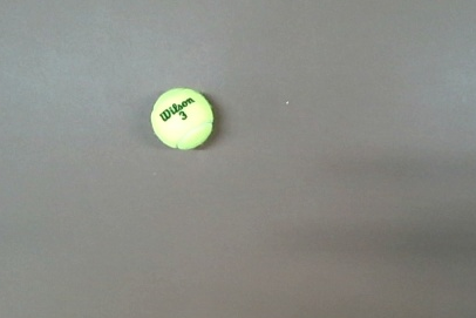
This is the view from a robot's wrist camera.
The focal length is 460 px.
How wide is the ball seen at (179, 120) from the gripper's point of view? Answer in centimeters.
approximately 6.9 cm
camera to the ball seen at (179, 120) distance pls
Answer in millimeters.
approximately 490 mm
